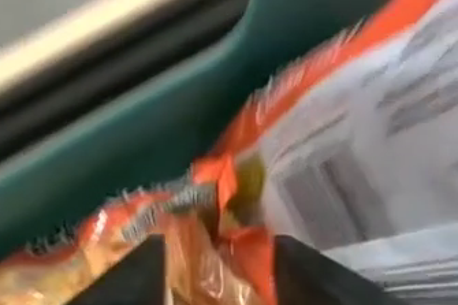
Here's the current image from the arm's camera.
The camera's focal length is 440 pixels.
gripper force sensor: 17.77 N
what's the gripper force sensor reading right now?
the gripper force sensor reads 17.77 N.
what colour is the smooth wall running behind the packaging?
dark green
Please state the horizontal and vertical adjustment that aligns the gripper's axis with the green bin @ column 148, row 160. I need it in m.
Left by 0.020 metres, up by 0.012 metres.
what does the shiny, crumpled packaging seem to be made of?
thin plastic film
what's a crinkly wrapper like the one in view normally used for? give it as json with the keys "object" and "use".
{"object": "wrapper", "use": "holding and protecting a product"}
